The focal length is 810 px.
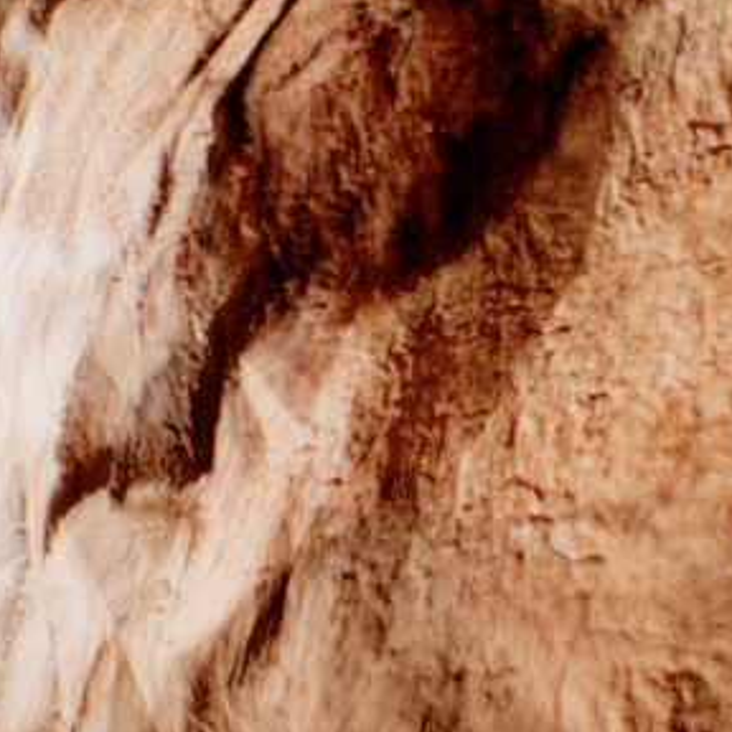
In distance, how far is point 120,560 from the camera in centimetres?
395

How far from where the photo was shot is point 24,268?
597cm

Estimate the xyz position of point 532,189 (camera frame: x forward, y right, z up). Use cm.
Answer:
(302, 65, 68)

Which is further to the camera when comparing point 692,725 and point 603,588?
point 603,588

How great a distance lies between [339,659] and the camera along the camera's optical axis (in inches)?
97.6

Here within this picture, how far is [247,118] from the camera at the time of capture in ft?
12.5

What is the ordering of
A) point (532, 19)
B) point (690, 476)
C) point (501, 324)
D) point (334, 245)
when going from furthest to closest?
1. point (334, 245)
2. point (532, 19)
3. point (501, 324)
4. point (690, 476)

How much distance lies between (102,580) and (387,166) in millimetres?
2226

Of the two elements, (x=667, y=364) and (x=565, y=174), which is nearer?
(x=667, y=364)

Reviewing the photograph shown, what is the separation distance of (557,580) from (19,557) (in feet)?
14.3

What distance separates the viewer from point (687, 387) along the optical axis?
216 centimetres

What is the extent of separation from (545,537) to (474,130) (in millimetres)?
1699

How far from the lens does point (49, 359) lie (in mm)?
5251

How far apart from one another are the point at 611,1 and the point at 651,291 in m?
1.25

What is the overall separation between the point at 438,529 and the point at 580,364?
681 millimetres

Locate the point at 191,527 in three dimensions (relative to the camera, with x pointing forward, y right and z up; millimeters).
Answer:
(3753, -716, -692)

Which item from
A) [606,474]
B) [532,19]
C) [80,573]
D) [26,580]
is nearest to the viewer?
[606,474]

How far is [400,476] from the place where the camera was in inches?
108

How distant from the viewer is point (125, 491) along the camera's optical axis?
424 centimetres

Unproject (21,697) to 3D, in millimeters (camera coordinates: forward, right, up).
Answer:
(4432, -1628, -1615)

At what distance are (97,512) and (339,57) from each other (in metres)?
2.44

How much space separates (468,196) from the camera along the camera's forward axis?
3159 millimetres

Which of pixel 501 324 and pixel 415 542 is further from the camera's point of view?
pixel 501 324
